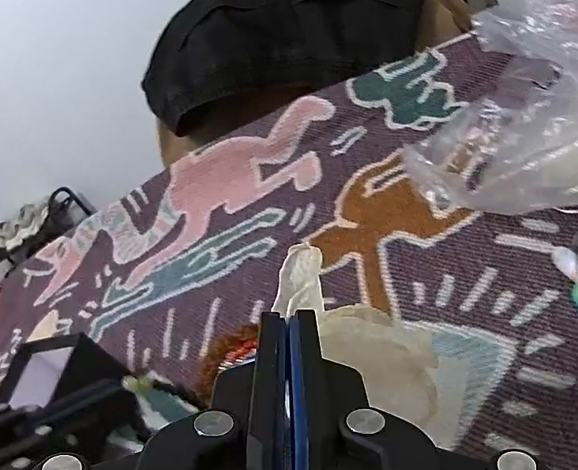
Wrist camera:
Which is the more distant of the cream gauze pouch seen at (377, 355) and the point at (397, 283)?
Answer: the point at (397, 283)
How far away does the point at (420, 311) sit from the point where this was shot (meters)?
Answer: approx. 0.280 m
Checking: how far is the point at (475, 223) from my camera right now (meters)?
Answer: approx. 0.304 m
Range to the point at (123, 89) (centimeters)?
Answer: approx. 173.0 cm
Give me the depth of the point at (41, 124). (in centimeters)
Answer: approx. 178.4 cm
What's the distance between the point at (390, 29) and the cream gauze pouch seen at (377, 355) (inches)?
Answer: approx. 20.7 in
